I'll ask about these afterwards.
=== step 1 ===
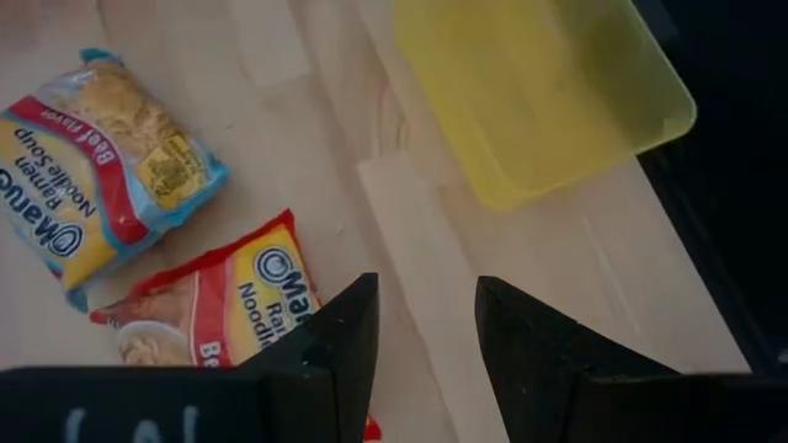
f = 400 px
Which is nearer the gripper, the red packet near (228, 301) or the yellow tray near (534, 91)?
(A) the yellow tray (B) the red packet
B
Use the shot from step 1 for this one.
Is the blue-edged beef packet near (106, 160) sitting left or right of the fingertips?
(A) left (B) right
A
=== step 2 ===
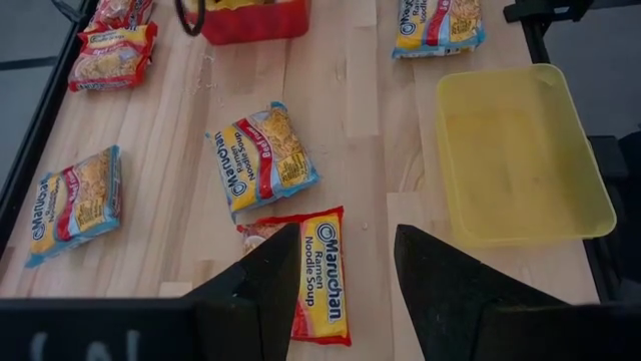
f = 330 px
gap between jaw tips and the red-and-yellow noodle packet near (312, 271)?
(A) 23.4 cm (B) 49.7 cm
A
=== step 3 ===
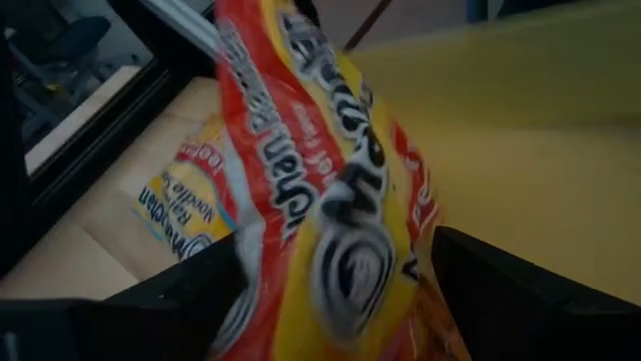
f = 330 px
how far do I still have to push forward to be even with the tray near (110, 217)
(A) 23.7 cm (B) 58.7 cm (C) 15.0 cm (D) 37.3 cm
C
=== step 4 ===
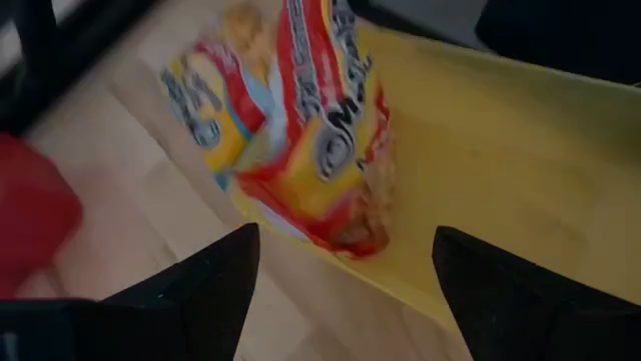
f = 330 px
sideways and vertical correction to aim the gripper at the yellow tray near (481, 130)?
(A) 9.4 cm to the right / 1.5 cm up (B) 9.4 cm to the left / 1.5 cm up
A
